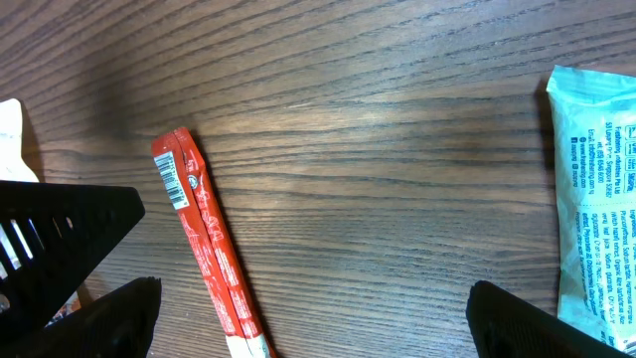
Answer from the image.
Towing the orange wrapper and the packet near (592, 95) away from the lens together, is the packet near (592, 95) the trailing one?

yes

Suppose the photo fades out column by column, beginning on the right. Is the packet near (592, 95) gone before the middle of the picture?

yes

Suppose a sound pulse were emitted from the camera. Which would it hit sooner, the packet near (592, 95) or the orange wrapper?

the packet

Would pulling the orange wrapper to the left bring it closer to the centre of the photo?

no

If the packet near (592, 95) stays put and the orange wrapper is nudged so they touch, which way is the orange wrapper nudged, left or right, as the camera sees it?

right

